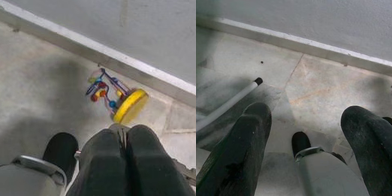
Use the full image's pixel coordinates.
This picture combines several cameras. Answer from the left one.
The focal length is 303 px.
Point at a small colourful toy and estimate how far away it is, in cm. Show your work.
Location: (116, 94)
Endpoints: (89, 84), (139, 112)
Size in pixels = √((139 - 89)² + (112 - 84)²) = 57 px
Physical size ≈ 12.4 cm
Distance = focal length × physical size / size in pixels = 303 × 12.4 / 57 = 65.9 cm
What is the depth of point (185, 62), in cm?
49.1
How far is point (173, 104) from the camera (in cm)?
65.7
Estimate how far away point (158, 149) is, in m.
0.079
